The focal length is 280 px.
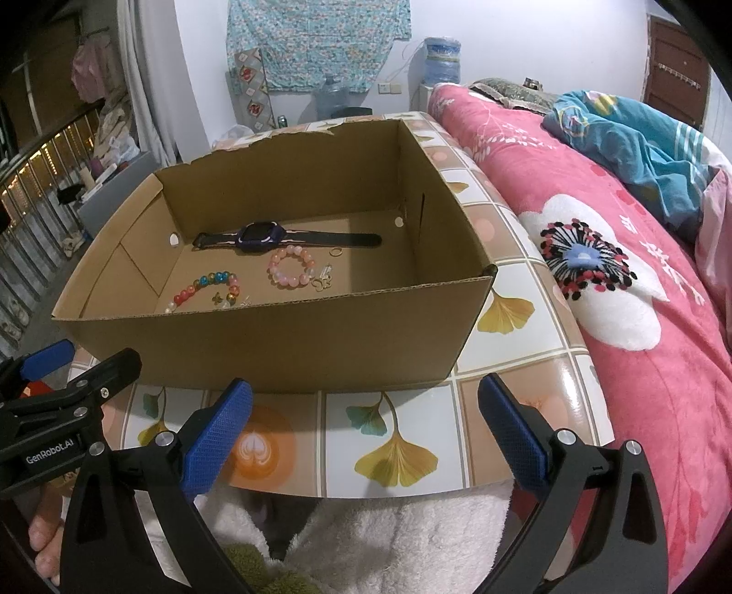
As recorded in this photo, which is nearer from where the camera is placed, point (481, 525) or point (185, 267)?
point (481, 525)

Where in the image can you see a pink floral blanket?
(618, 283)

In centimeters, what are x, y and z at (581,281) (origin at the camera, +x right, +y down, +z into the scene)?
(21.2, -2.0, 21.3)

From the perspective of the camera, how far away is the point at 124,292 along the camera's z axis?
20.4cm

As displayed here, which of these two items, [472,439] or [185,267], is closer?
[472,439]

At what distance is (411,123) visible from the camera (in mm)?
523

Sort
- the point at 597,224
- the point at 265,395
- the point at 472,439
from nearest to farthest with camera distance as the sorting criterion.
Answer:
1. the point at 472,439
2. the point at 265,395
3. the point at 597,224

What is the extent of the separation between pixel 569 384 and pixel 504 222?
18.6 centimetres

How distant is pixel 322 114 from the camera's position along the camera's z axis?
1719 millimetres

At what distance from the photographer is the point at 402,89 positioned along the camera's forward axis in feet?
5.391

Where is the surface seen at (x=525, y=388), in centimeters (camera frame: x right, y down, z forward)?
(11.4, 6.1, 16.8)

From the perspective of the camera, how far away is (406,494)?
14.6 cm

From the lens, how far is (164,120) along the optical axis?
3.854 ft

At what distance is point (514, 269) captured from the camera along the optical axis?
0.229 metres

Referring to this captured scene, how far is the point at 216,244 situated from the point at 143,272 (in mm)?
97

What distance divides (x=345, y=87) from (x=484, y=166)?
5.869 feet

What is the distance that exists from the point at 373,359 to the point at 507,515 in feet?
0.582

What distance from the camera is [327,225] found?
307mm
